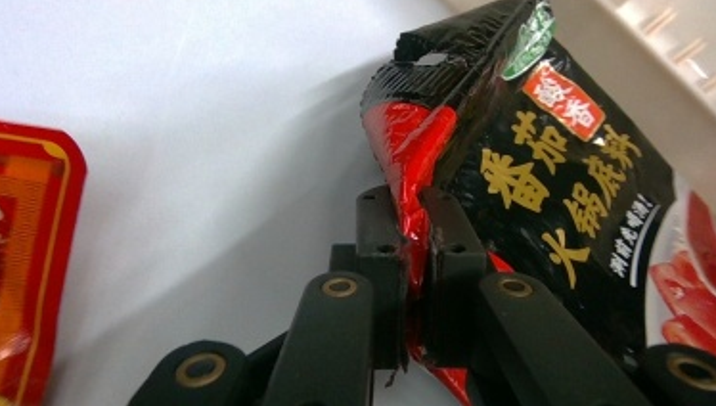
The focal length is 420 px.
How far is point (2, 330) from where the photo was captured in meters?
0.087

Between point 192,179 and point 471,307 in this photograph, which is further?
point 192,179

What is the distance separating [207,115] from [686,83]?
0.167 metres

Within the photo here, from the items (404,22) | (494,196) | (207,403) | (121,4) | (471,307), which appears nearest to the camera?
(207,403)

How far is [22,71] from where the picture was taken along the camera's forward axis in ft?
0.402

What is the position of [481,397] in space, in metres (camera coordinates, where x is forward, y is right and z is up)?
(0.070, 0.021, -0.033)

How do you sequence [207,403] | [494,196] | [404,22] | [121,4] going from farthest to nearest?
[404,22]
[121,4]
[494,196]
[207,403]

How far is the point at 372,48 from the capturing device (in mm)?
174

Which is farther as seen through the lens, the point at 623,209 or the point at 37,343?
the point at 623,209

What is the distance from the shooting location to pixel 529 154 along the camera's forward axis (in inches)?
5.08

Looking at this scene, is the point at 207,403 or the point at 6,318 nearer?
the point at 207,403

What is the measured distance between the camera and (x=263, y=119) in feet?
0.470

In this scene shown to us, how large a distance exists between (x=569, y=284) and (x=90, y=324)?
0.121 m

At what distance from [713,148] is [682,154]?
10 mm

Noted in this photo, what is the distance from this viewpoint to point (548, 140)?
0.448 feet

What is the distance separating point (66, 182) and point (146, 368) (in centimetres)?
4.9

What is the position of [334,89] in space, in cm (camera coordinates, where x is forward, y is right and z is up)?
(15.9, -0.9, 4.3)

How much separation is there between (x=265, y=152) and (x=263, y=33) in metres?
0.051

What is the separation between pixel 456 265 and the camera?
74mm

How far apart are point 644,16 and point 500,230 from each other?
8.75 inches

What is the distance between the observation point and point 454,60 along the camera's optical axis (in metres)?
0.109

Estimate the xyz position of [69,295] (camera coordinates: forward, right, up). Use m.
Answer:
(0.105, -0.072, -0.023)

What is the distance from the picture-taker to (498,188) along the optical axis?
0.377 ft
